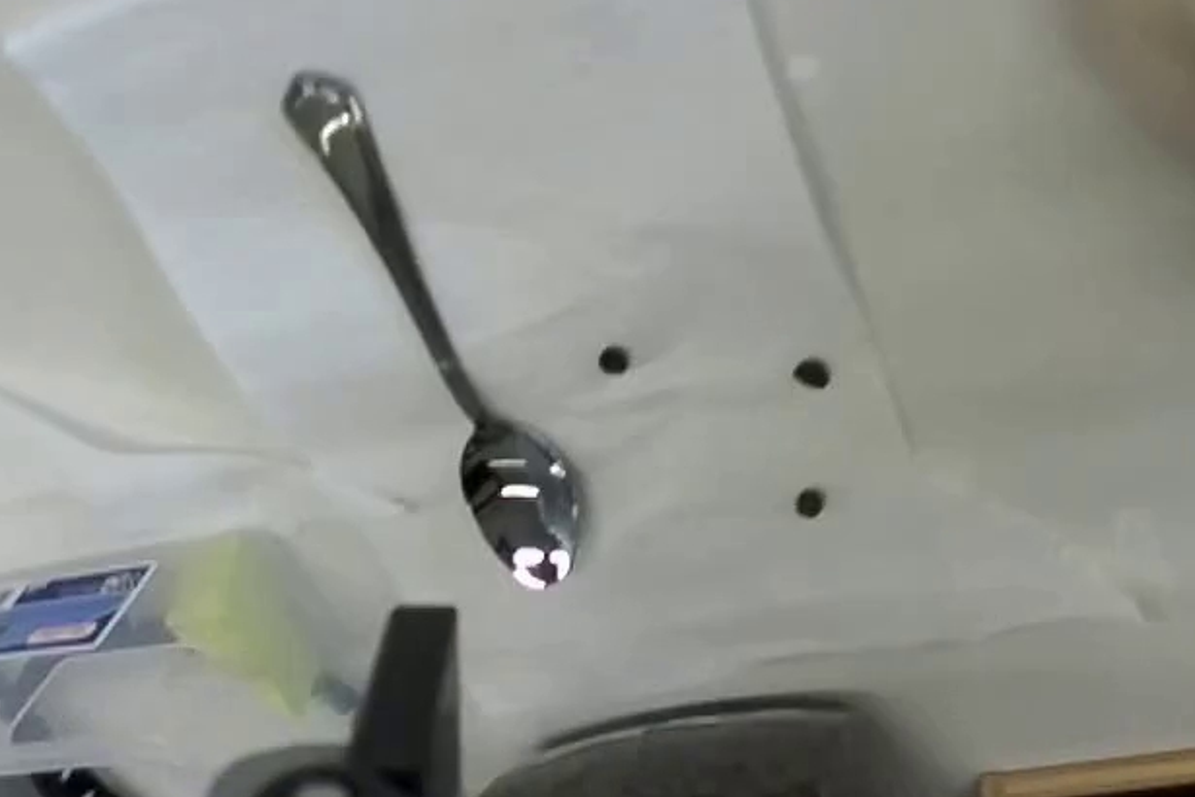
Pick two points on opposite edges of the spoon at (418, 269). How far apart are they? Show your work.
True size ≈ 16.3 cm
Endpoints: (326, 74), (563, 577)
Size in pixels = √((563 − 326)² + (577 − 74)²) = 556 px
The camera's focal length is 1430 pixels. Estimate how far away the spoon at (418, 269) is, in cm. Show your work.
Distance from the camera = focal length × true size / size in pixels = 1430 × 16.3 / 556 = 41.9 cm
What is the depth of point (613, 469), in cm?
43.2
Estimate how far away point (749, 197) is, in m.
0.36
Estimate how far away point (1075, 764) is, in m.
0.50
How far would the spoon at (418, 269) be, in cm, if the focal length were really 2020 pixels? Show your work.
Distance from the camera = focal length × true size / size in pixels = 2020 × 16.3 / 556 = 59.2 cm
